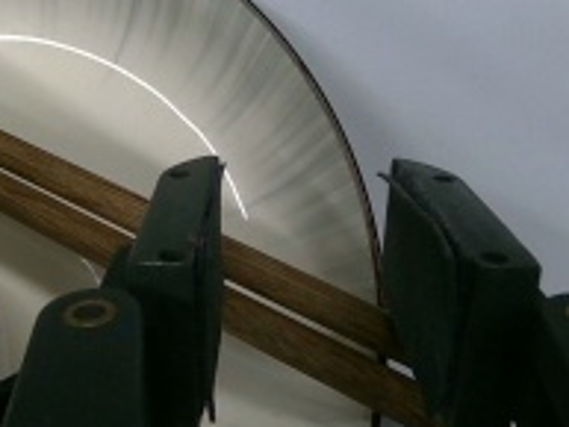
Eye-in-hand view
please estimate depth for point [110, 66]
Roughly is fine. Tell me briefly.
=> 143 millimeters.
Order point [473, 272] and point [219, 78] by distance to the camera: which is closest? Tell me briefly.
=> Point [473, 272] is closest.
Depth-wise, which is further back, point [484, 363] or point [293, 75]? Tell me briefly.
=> Point [293, 75].
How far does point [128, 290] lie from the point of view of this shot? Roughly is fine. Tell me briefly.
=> Depth: 74 millimeters.
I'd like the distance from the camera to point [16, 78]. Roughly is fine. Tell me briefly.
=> I'd say 144 millimeters.
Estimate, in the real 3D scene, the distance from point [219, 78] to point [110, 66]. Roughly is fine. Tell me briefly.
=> Close to 27 millimeters.
